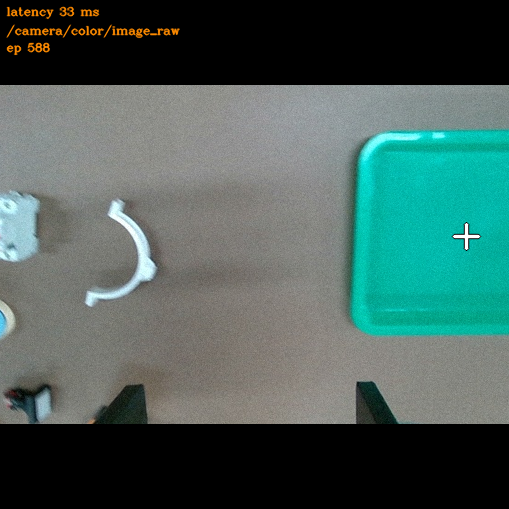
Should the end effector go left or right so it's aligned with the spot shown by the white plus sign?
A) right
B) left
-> A)
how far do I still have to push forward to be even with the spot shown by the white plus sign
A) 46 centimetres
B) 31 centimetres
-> B)
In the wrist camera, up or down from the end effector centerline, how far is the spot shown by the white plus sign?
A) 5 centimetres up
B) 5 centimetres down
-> A)
